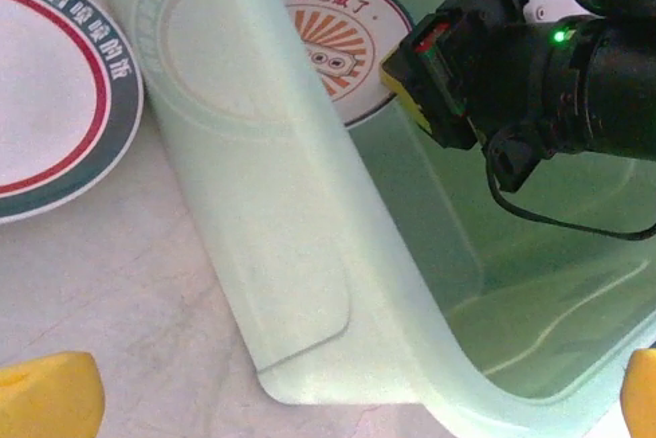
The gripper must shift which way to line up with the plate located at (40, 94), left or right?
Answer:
left
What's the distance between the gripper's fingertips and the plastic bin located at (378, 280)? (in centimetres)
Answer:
~5 cm
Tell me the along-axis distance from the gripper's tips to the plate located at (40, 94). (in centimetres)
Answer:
~23 cm
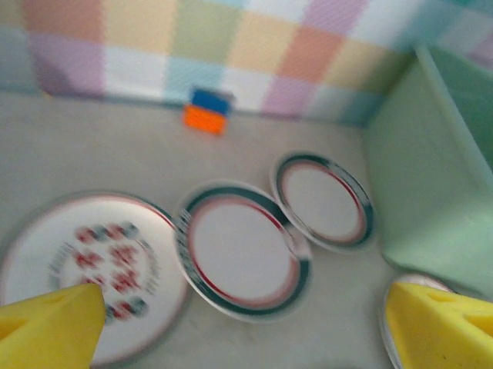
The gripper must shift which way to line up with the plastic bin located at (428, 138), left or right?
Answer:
right
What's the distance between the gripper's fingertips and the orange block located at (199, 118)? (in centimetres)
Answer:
~40 cm
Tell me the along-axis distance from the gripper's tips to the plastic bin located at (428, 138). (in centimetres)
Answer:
~31 cm
